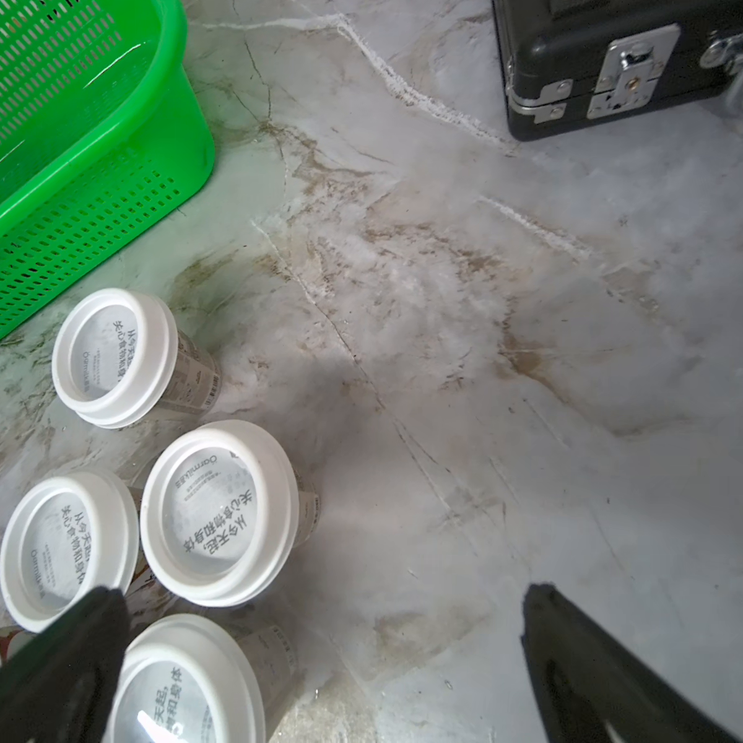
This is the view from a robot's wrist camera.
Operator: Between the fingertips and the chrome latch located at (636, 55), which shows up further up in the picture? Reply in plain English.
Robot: The chrome latch located at (636, 55) is further up in the picture.
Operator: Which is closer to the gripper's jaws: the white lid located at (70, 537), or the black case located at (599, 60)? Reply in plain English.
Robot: Looking at the white lid located at (70, 537) and the black case, the one closer to the robot's fingers is the white lid.
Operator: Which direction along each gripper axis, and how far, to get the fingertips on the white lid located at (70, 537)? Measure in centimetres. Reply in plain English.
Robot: Measured from the fingertips in the tool frame, the white lid located at (70, 537) lies 12.5 centimeters left, 7.2 centimeters down and 8.5 centimeters forward.
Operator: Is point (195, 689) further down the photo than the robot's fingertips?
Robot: Yes.
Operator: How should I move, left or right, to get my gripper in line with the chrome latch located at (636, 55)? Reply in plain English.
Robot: For alignment with the chrome latch located at (636, 55), the direction of travel is right.
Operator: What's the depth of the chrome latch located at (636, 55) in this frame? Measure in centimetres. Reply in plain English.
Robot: Looking through the camera, the chrome latch located at (636, 55) is about 19.2 centimeters away.
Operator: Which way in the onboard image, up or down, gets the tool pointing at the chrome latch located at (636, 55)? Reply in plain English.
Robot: Going by the hand-eye camera, the hand must shift toward the chrome latch located at (636, 55) up.
